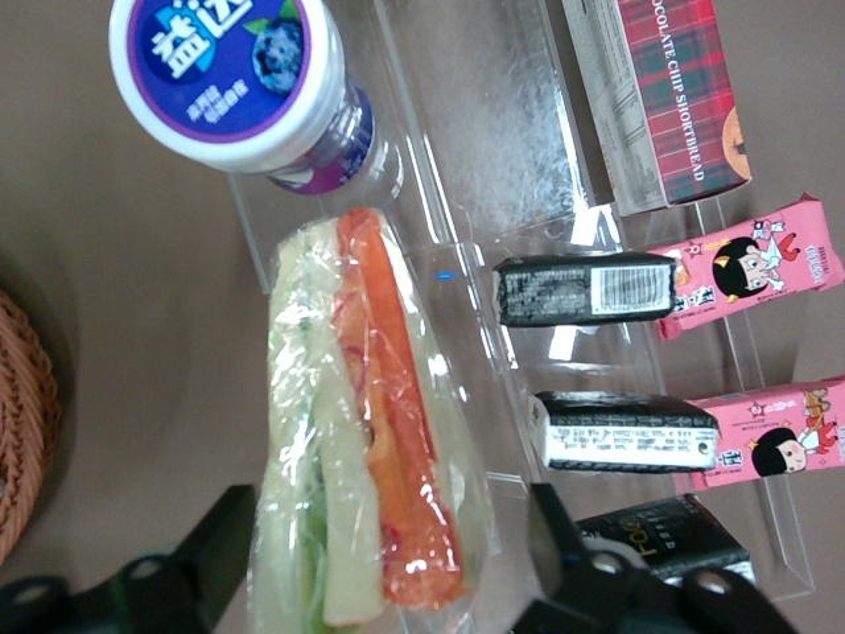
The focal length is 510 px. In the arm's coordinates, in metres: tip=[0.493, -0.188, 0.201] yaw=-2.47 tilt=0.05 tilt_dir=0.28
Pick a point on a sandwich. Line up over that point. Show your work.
Sandwich: pixel (371, 451)
Where the gripper would land: (396, 492)
Gap right in the image ≈ -0.004 m
Gap up in the image ≈ 0.020 m
Image right, in the arm's axes = (cos(yaw), sin(yaw)) = (cos(-2.47), sin(-2.47)) = (-0.783, -0.622)
Image up, in the arm's axes = (-sin(yaw), cos(yaw)) = (0.622, -0.783)
Move = gap right · image right + gap up · image up = -0.004 · (-0.783, -0.622) + 0.020 · (0.622, -0.783) = (0.016, -0.013) m
Goal = tip + move = (0.493, -0.188) + (0.016, -0.013) = (0.509, -0.201) m
Length of the move = √(0.016² + (-0.013)²) = 0.021 m
Lined up already (within 0.02 m)? 0.021 ≥ 0.02, so no
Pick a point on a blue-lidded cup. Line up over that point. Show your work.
Blue-lidded cup: pixel (239, 79)
Where the gripper would land: (396, 492)
Gap right in the image ≈ -0.031 m
Gap up in the image ≈ 0.114 m
Image right, in the arm's axes = (cos(yaw), sin(yaw)) = (cos(-2.47), sin(-2.47)) = (-0.783, -0.622)
Image up, in the arm's axes = (-sin(yaw), cos(yaw)) = (0.622, -0.783)
Move = gap right · image right + gap up · image up = -0.031 · (-0.783, -0.622) + 0.114 · (0.622, -0.783) = (0.095, -0.070) m
Goal = tip + move = (0.493, -0.188) + (0.095, -0.070) = (0.588, -0.258) m
Length of the move = √(0.095² + (-0.070)²) = 0.118 m
Lined up already (within 0.02 m)? 0.118 ≥ 0.02, so no
